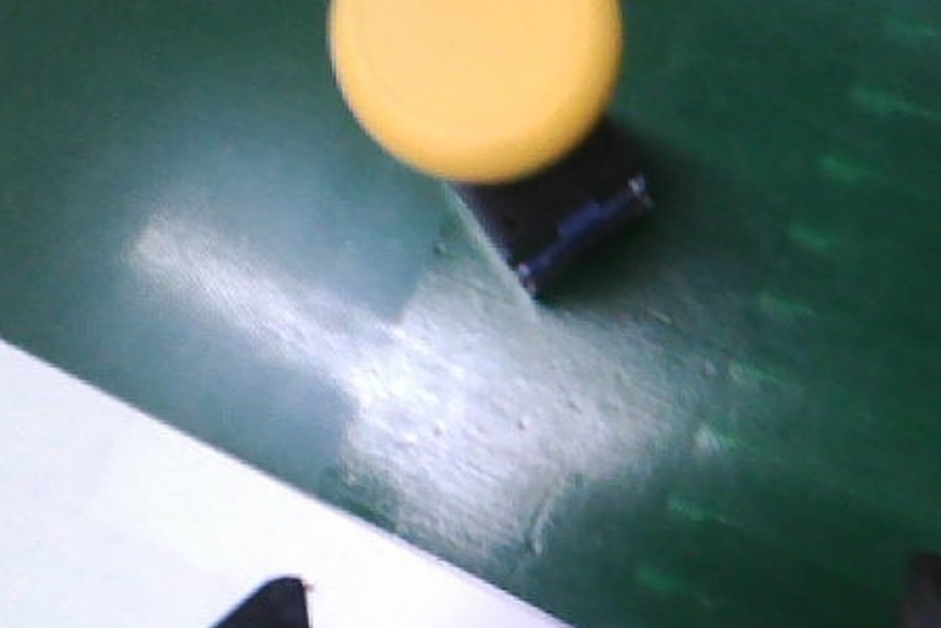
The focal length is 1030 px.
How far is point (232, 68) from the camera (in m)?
0.215
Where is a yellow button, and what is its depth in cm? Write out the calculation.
Location: (475, 22)
Opposite edges: (330, 33), (620, 33)
Size in pixels = 620 - 330 = 290 px
Real size: about 3.4 cm
Distance from the camera = focal length * real size / size in pixels = 1030 * 3.4 / 290 = 12.1 cm
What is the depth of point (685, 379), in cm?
20.4
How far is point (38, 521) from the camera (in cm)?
27.6
